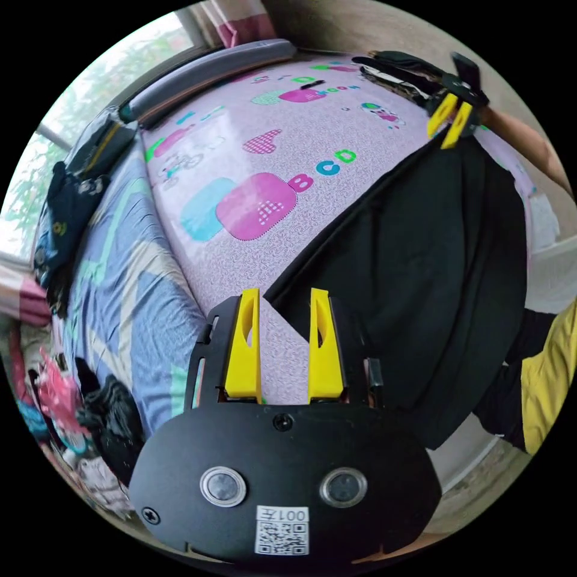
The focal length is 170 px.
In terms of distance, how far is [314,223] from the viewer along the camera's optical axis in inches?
11.26

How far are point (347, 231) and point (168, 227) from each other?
1.277 feet

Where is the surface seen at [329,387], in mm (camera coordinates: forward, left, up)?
(64, -16, -40)

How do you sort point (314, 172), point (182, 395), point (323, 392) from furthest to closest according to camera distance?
point (314, 172), point (182, 395), point (323, 392)

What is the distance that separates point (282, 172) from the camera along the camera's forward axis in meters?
0.30

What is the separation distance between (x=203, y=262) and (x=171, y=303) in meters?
0.10

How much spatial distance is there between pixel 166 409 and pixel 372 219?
517mm

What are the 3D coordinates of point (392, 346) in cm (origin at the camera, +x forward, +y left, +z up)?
(22.8, -15.8, -8.3)

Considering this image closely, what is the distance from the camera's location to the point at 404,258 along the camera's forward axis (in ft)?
0.80

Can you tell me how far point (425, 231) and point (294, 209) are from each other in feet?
0.83

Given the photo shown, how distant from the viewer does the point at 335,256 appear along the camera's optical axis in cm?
25.8

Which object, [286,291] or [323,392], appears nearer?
[323,392]

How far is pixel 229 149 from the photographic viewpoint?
328mm

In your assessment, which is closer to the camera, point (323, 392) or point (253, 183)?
point (323, 392)

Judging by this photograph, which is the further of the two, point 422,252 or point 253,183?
point 253,183

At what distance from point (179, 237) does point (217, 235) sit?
0.10 m

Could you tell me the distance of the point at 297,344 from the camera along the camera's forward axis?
269 mm

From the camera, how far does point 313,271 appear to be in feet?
0.85

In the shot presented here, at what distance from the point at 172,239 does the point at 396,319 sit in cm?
46.5

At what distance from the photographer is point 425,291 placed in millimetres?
230

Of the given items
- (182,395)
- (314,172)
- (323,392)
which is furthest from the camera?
(314,172)

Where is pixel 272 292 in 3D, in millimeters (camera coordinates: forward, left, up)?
(255, 28, 1)

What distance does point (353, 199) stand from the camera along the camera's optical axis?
28.3 centimetres
